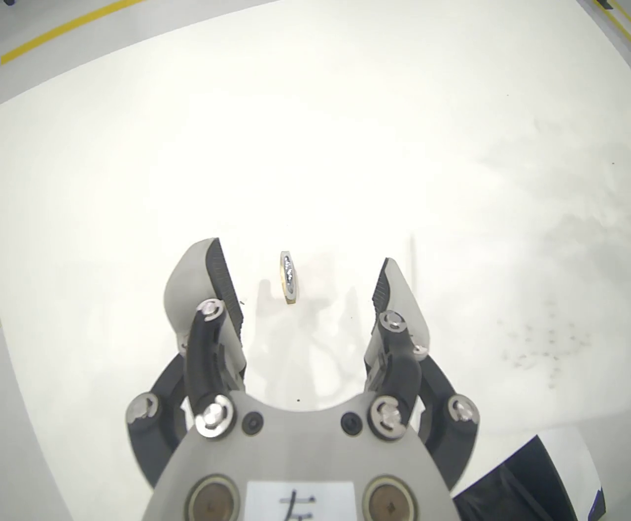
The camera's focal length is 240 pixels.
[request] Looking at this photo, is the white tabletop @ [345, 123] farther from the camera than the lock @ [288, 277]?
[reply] yes
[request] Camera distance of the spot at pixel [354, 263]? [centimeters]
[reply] roughly 23.5 centimeters
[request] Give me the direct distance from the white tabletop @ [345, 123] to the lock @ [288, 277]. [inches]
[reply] roughly 7.7 inches
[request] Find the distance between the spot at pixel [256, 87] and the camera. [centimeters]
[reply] roughly 26.0 centimeters
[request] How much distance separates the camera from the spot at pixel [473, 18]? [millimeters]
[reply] roughly 304 millimeters
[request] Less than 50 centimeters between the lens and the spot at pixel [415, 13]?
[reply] yes
